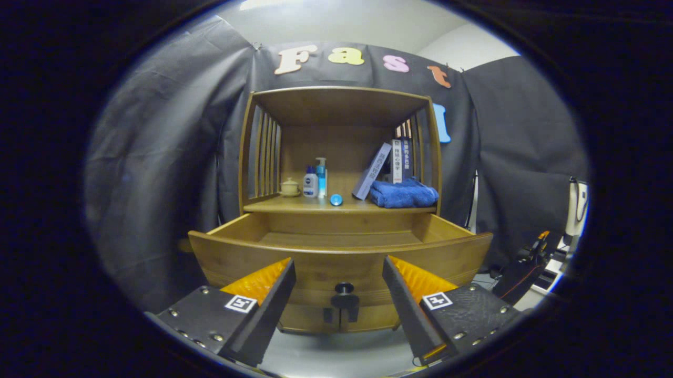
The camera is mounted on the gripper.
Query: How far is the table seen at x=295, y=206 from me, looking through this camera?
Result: 44.8 centimeters, roughly.
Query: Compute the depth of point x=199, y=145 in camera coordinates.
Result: Depth: 53.3 centimeters.
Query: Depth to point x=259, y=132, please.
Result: The camera is 48.5 centimeters from point x=259, y=132.
